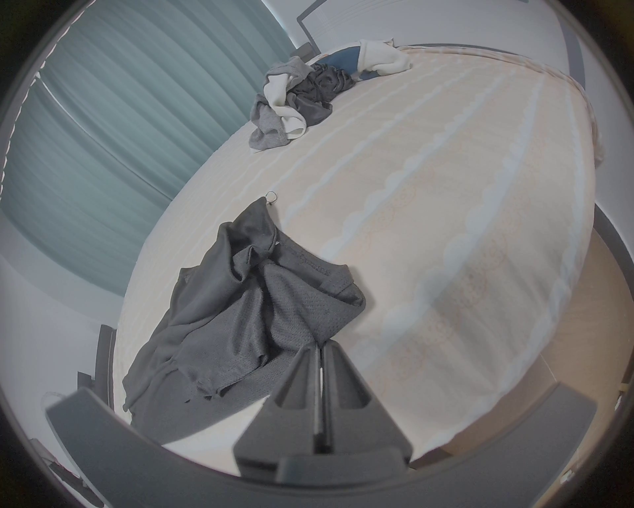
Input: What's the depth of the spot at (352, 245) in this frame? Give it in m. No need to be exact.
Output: Depth: 0.13 metres.
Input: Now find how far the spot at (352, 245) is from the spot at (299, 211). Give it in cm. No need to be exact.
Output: Best guess: 8 centimetres.
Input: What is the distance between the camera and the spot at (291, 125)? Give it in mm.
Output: It's roughly 285 millimetres from the lens.
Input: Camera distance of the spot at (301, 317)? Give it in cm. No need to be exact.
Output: Close to 11 centimetres.
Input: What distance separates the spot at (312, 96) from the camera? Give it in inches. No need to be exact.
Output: It's 11 inches away.
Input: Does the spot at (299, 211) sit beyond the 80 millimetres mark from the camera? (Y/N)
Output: Y
